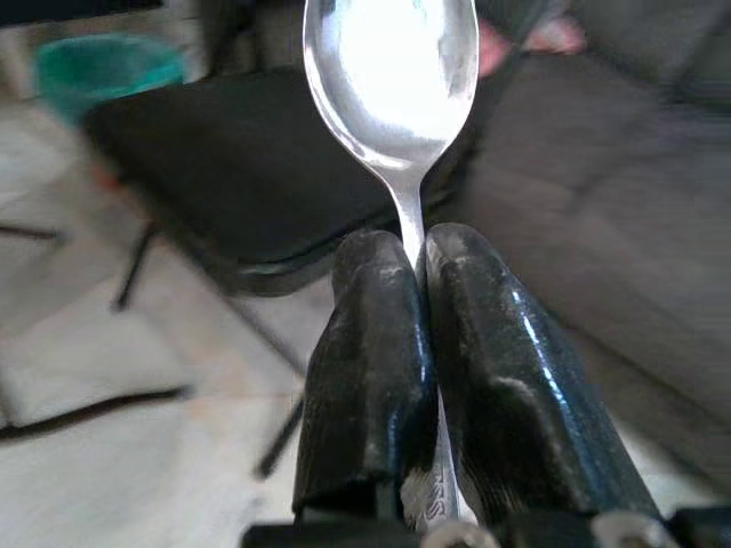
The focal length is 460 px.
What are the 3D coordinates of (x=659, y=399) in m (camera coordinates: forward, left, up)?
(0.853, -0.554, -0.244)

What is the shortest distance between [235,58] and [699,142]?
89.8 cm

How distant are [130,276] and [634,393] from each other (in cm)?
100.9

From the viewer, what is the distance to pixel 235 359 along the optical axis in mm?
869

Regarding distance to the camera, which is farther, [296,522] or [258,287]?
[258,287]

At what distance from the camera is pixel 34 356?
80.8cm

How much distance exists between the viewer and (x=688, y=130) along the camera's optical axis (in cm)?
85.1

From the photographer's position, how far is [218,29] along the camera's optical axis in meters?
0.89

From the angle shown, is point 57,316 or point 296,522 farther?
point 57,316

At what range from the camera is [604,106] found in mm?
866

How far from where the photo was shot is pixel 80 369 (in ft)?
2.65

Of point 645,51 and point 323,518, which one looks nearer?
point 323,518

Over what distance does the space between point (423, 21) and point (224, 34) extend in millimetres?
927

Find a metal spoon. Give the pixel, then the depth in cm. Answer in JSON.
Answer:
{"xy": [394, 69], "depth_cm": 11.0}

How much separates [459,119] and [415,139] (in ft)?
0.04

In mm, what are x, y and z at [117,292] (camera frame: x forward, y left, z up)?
(923, 496, -49)

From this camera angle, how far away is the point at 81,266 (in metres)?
0.95

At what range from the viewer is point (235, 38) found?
888 mm
